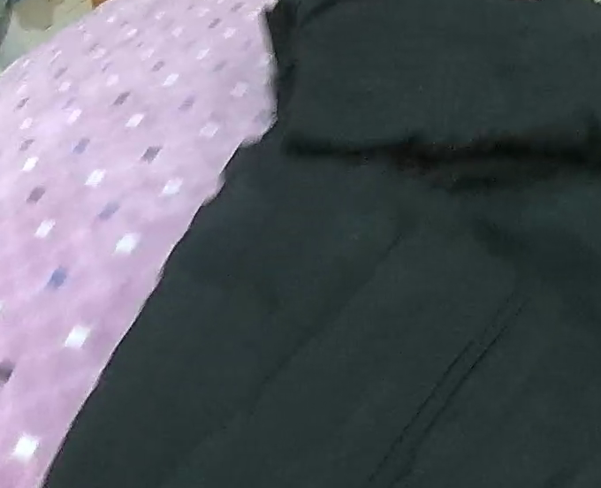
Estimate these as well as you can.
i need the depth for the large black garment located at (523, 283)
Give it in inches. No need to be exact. 8 inches.
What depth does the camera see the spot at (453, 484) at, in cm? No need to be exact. About 14 centimetres from the camera.
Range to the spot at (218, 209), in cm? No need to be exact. Looks like 25 centimetres.
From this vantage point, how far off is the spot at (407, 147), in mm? It's roughly 252 millimetres from the lens.
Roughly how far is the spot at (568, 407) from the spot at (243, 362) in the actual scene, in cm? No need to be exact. Straight line: 11 centimetres.
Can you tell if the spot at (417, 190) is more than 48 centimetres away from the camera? no
